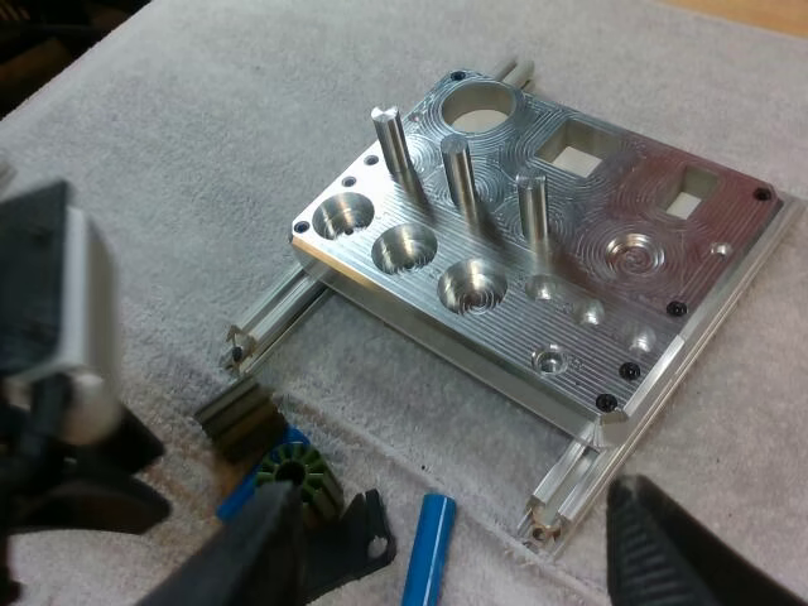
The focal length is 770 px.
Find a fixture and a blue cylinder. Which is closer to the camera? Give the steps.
Fixture: at (529, 253), depth ~ 44.4 cm
Blue cylinder: at (429, 556), depth ~ 39.5 cm
Depths: 39.5 < 44.4
Answer: blue cylinder
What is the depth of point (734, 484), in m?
0.41
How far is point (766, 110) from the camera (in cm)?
55.1
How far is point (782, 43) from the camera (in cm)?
58.6
